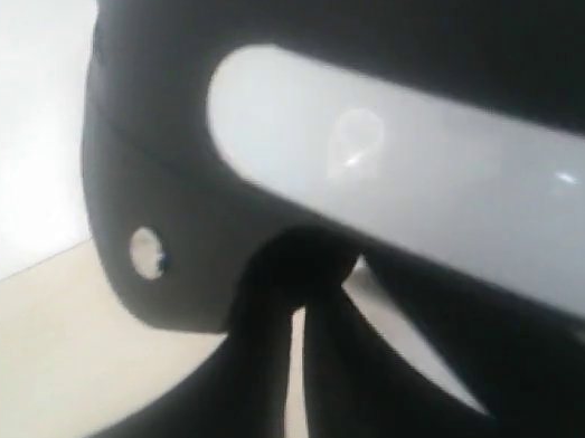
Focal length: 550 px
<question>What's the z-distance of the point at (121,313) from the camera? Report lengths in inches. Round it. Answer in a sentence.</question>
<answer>The distance from the camera to the point at (121,313) is 20 in.</answer>
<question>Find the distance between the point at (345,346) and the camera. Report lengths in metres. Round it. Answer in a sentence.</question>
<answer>The range from the camera to the point at (345,346) is 0.09 m.</answer>
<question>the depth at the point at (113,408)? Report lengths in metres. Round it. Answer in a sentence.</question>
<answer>The estimated depth of the point at (113,408) from the camera is 0.44 m.</answer>
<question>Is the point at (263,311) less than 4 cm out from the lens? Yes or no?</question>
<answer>no</answer>
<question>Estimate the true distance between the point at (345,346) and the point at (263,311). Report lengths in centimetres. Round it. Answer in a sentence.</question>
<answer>From the point at (345,346) to the point at (263,311) it is 2 cm.</answer>
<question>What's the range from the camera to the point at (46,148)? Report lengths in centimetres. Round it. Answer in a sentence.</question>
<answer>The point at (46,148) appears at a camera distance of 50 cm.</answer>
